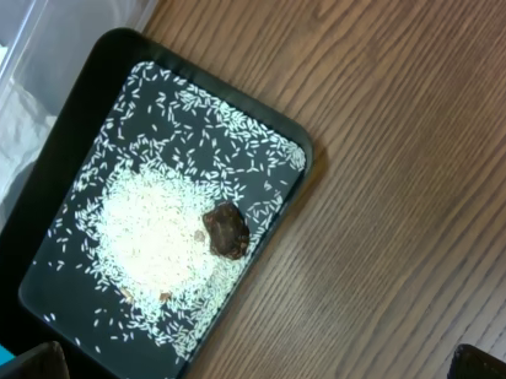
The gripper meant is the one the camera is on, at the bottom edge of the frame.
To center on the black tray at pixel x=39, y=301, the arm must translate left.
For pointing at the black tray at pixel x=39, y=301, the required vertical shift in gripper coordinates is down.
